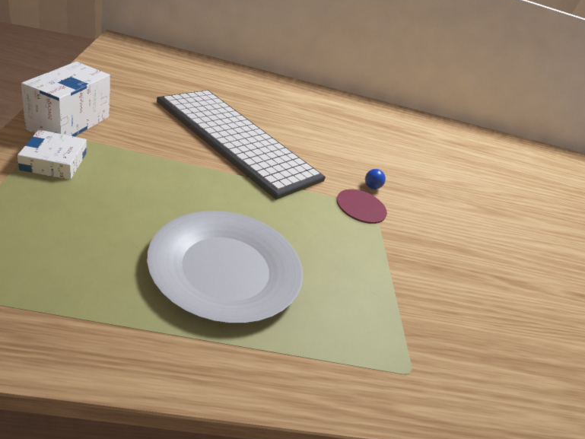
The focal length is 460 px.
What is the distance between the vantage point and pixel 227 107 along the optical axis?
96.2 centimetres

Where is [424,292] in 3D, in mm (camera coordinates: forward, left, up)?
(698, -200, -111)

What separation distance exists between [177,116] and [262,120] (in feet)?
0.62

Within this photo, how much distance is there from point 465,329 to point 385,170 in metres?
0.41

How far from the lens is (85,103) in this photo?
2.497ft

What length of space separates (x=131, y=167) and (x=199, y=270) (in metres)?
0.25

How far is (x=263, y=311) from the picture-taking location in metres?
0.56

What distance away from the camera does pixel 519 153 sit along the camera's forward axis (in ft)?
4.12

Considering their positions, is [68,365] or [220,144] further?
[220,144]

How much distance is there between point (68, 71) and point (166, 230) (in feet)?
1.17

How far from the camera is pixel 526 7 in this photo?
114.3 cm

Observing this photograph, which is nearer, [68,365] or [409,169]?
[68,365]

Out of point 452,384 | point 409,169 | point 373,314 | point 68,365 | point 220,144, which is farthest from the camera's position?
point 409,169

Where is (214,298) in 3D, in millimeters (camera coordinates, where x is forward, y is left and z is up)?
(574, 97, -99)

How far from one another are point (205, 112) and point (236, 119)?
6.4 centimetres

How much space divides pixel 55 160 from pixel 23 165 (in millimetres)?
47

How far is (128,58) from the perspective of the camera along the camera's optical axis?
1.07 meters

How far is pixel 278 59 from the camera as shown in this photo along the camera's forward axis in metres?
1.22

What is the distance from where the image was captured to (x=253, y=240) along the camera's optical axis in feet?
2.21

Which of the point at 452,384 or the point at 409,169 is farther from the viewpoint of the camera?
the point at 409,169

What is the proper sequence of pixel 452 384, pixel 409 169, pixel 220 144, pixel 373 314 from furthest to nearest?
pixel 409 169 > pixel 220 144 > pixel 373 314 > pixel 452 384

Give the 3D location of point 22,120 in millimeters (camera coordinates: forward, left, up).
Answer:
(767, 451, 165)

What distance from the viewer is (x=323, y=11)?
1.14m
